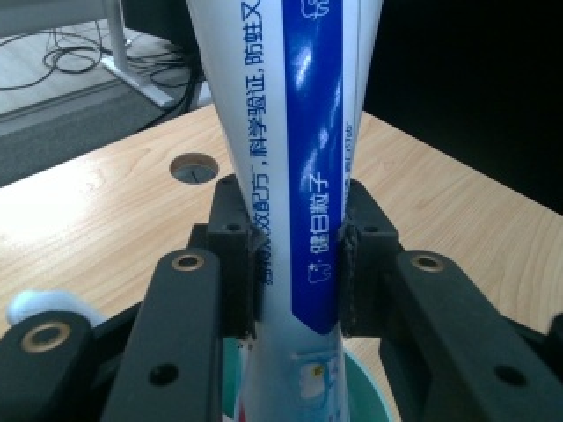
Checking: how far is the point at (380, 327) from my camera right now?
0.088 m or so.
The point at (143, 51) is further than the point at (257, 109) by how much?
1.712 m more distance.
Checking: how far is the point at (338, 85) from my camera right now?
I'd estimate 0.081 m.
I need the actual distance from the point at (380, 327) to the point at (257, 109), not the on-screen one.
Around 0.056 m, point to point.
Using depth, how far is the point at (319, 370) from the point at (264, 382)?
Approximately 0.014 m.
Is it more than 0.2 m from the camera to the point at (349, 296)?
No
How much distance separates the camera from the point at (264, 382)?
Approximately 0.097 m.
Can you tell how far the point at (319, 370) is from the camera?
Roughly 0.095 m from the viewpoint.
